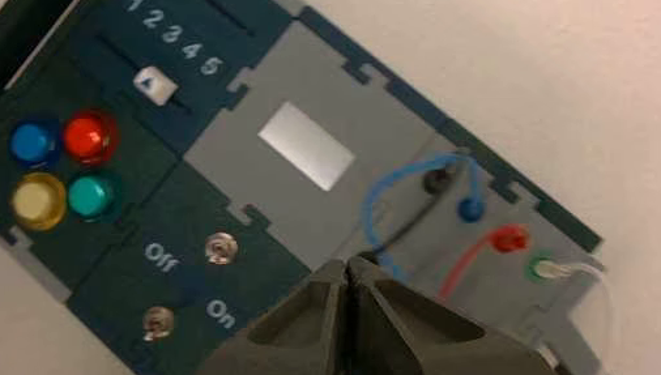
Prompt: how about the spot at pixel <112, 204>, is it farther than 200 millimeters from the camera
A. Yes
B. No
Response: A

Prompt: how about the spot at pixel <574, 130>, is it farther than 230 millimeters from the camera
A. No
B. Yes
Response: B

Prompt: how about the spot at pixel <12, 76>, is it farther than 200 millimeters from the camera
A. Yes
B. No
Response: A

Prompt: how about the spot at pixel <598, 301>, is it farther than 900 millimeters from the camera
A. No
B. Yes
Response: A

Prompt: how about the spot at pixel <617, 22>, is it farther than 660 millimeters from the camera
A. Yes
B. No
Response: B

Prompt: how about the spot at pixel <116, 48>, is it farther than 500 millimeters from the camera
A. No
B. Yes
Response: A

